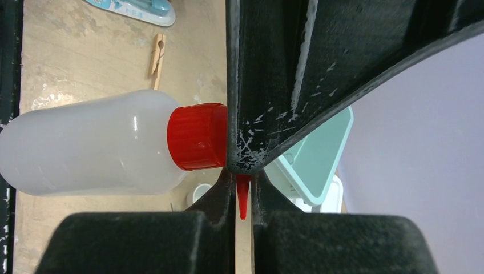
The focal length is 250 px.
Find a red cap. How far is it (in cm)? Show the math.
Position in the image: (197, 137)
Edges: (196, 105), (196, 169)
Size in pixels = 169 - 105 = 64 px
True size ≈ 3.1 cm
Depth = focal length × true size / size in pixels = 250 × 3.1 / 64 = 12.1 cm
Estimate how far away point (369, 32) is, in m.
0.072
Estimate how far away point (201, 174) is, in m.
0.426
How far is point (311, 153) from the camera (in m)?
0.515
